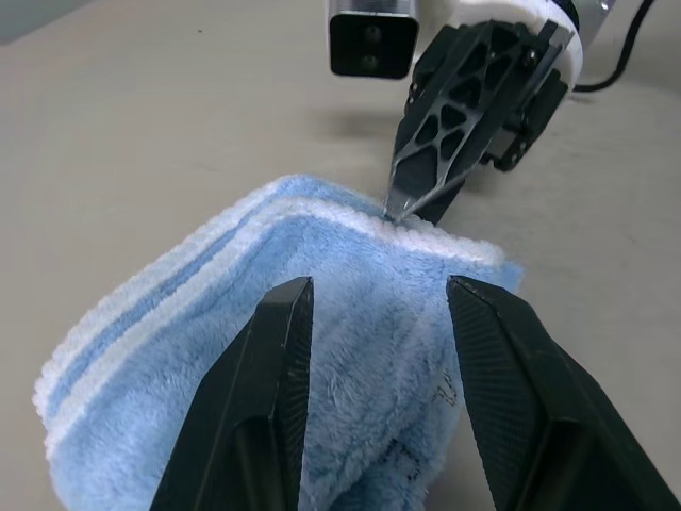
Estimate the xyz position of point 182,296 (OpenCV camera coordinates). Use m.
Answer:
(-0.064, 0.016, 0.171)

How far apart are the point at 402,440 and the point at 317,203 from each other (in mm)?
101

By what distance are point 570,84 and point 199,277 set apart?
0.561ft

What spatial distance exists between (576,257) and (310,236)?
13.2 centimetres

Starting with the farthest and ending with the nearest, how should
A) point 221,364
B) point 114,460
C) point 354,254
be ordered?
point 354,254, point 114,460, point 221,364

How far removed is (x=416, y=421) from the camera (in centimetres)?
12.6

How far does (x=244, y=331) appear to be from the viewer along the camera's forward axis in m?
0.08

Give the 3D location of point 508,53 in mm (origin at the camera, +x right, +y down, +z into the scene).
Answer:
(58, -71, 144)

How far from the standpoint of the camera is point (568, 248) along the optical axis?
0.690 ft

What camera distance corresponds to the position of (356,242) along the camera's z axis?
0.17m

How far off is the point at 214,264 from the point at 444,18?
0.457ft

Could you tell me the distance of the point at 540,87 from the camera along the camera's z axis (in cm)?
15.4

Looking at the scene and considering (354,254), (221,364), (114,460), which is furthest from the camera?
(354,254)

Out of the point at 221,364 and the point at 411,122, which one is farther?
the point at 411,122

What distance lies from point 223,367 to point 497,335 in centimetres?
4.8

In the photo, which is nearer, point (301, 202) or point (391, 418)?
point (391, 418)

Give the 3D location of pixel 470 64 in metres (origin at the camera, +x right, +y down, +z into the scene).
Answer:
(0.046, -0.067, 0.146)

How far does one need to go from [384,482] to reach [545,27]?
0.526 feet

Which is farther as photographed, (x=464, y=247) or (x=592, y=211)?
(x=592, y=211)

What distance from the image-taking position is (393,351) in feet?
0.47

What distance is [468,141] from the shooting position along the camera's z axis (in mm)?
141

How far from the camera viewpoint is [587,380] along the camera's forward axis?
2.59 inches

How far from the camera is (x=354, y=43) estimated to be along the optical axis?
7.04 inches
